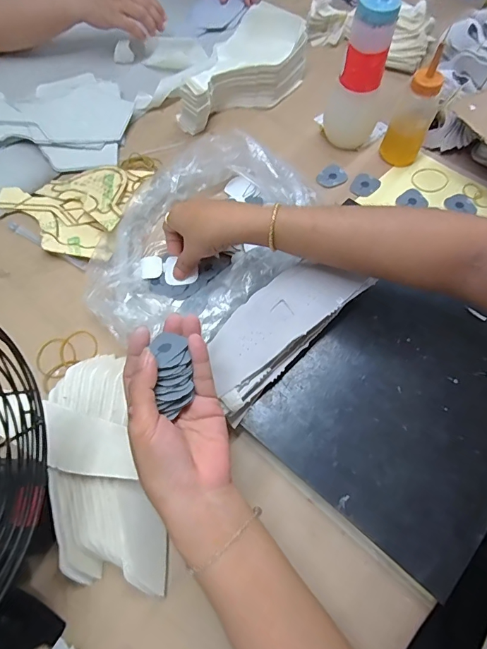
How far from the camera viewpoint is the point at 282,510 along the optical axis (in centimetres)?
38.1

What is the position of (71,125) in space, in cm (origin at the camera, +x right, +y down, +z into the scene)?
(-24.6, -28.6, 59.0)

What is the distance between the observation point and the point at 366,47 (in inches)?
18.17

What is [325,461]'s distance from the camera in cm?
37.7

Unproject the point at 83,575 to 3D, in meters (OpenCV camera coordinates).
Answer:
(-0.135, 0.212, 0.349)

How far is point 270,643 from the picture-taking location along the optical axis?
0.266 m

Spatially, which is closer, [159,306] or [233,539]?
[233,539]

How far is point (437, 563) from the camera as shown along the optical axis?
13.28 inches

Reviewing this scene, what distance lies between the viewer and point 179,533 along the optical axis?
0.275 meters

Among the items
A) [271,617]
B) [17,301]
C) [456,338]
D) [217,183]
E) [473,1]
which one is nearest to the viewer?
[271,617]

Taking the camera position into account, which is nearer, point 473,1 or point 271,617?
point 271,617

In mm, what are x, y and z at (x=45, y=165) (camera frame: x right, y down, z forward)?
(-276, -222, 574)

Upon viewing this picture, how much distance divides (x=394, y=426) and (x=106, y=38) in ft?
2.340

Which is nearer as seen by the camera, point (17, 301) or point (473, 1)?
point (17, 301)

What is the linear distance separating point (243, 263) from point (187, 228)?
0.081 m

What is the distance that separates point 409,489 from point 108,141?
1.863 feet

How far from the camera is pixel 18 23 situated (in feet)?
2.111

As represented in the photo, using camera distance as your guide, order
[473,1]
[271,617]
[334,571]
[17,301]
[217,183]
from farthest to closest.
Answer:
[473,1]
[217,183]
[17,301]
[334,571]
[271,617]

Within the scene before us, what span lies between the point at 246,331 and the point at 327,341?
90 mm

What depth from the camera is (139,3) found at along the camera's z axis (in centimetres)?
61.6

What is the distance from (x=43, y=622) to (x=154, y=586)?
96 millimetres

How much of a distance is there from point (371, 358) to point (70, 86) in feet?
1.964

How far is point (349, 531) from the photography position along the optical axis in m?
0.371
